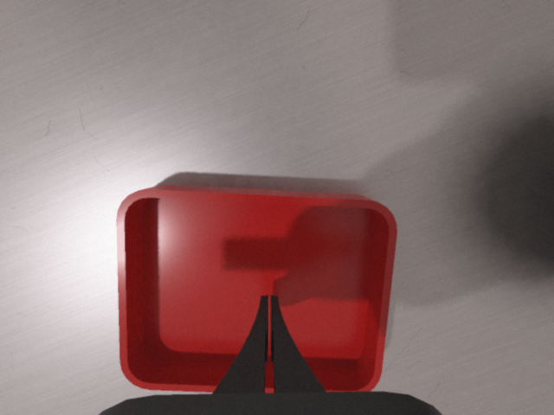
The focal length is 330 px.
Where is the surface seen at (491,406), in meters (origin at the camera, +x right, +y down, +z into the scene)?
(0.102, 0.095, 0.155)

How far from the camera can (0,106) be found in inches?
5.19

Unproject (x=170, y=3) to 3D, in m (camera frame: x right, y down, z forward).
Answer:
(-0.041, -0.079, 0.127)

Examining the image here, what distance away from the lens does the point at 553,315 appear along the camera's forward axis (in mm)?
148

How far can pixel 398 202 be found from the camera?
140 mm

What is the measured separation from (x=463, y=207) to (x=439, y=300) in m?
0.043

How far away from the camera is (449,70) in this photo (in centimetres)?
13.1

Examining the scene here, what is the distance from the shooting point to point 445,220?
14.1cm

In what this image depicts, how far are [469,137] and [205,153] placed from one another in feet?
0.362

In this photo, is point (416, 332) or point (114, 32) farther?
point (416, 332)

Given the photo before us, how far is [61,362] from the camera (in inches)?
5.89

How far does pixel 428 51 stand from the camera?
0.427 ft

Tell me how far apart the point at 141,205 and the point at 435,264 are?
0.423 feet

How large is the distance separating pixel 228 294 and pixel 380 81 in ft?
0.359

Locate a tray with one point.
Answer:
(243, 257)

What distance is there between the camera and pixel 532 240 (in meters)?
0.143

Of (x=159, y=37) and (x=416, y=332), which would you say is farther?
(x=416, y=332)
